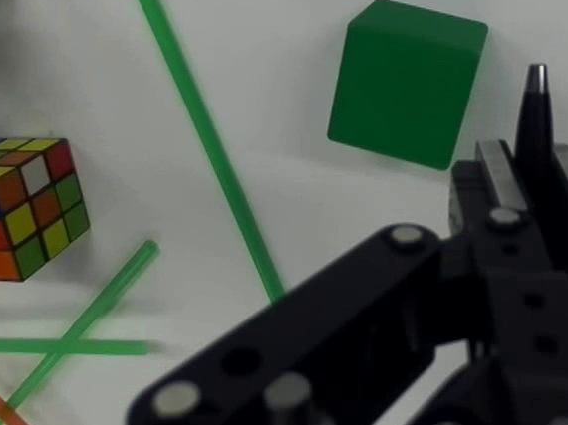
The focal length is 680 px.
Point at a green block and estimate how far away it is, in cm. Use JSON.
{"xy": [414, 48], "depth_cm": 24.7}
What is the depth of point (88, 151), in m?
0.355
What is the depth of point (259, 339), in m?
0.095
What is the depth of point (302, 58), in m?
0.312
